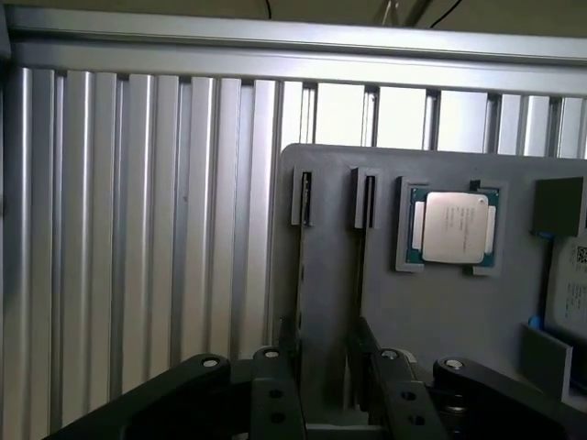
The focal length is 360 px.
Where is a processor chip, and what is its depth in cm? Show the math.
Location: (455, 237)
Edges: (452, 262), (459, 193)
Apparent size = sqrt((459 - 452)^2 + (262 - 193)^2) = 69 px
True size: about 4.2 cm
Distance = focal length * true size / apparent size = 360 * 4.2 / 69 = 21.9 cm
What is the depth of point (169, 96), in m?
0.235
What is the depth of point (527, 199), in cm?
22.7
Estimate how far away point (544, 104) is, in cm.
23.4
